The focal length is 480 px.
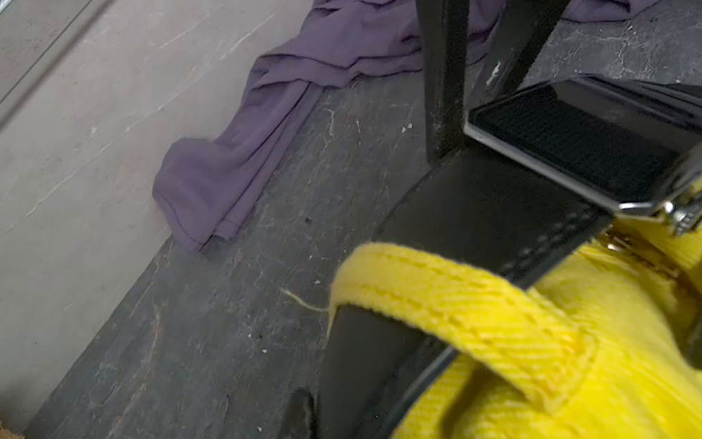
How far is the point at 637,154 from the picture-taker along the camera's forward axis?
0.306 feet

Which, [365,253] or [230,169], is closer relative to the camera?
[365,253]

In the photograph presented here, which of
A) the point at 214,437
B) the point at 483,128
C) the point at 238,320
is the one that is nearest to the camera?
the point at 483,128

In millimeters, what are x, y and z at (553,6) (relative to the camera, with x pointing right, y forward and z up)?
(64, 147, 64)

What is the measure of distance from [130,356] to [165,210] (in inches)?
5.77

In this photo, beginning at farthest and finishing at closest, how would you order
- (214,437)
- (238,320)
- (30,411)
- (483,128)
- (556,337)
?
(30,411)
(238,320)
(214,437)
(483,128)
(556,337)

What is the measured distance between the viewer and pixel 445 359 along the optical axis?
7.6cm

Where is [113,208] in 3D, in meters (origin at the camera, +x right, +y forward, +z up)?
(-0.272, 0.534, 0.014)

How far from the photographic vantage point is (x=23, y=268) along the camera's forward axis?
0.50 metres

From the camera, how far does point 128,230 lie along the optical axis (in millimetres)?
555

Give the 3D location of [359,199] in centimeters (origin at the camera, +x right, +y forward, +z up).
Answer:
(0.7, 46.2, 2.0)

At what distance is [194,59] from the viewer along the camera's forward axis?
0.53 m

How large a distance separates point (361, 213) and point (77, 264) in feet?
1.08

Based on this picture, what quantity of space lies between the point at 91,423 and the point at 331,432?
0.52 meters

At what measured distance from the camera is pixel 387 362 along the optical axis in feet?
0.26

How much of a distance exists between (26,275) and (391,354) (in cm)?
54.9

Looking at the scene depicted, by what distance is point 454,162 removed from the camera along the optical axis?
0.10m

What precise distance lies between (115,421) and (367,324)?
494 millimetres

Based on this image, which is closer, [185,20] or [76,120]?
[76,120]

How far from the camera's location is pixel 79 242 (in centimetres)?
52.3

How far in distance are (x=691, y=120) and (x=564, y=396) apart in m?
0.06

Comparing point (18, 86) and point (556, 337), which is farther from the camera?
point (18, 86)

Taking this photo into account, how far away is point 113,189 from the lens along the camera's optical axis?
52.6 cm
